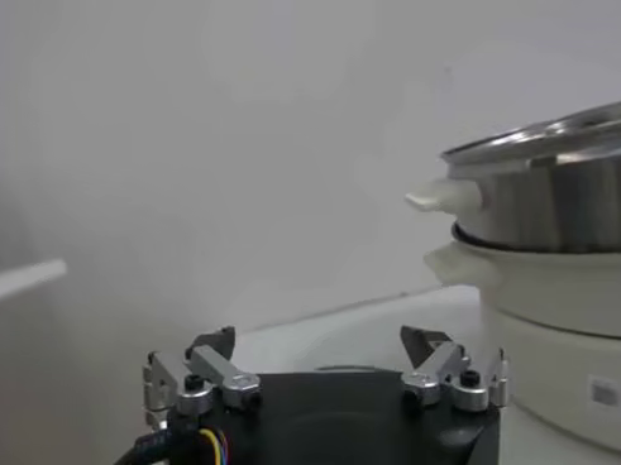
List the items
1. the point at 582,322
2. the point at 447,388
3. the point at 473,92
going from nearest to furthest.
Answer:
the point at 447,388 → the point at 582,322 → the point at 473,92

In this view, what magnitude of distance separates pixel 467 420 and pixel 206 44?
62.9cm

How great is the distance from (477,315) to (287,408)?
454mm

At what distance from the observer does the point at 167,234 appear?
26.52 inches

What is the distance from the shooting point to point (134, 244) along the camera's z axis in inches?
26.68

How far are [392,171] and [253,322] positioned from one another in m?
0.335

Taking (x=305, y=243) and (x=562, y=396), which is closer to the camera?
(x=562, y=396)

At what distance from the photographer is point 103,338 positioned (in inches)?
27.88

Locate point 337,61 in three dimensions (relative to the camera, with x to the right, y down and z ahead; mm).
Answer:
(39, -254, 625)

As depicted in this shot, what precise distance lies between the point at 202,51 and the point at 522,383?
1.944 feet

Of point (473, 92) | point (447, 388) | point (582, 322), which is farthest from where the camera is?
point (473, 92)

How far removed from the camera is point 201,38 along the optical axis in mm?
625

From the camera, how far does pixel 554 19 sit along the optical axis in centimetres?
60.0

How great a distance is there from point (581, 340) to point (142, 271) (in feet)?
2.020

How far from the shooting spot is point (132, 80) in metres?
0.635

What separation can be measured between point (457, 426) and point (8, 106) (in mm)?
776

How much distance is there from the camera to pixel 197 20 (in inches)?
24.48

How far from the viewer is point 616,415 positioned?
0.262 meters

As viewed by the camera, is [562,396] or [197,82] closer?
[562,396]

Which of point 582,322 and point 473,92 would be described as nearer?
point 582,322

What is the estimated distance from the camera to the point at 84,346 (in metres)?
0.712

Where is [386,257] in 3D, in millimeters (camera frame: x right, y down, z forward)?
(120, 40, 672)

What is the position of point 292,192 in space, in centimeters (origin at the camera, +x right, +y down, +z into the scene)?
(-2.9, -6.2, 65.8)
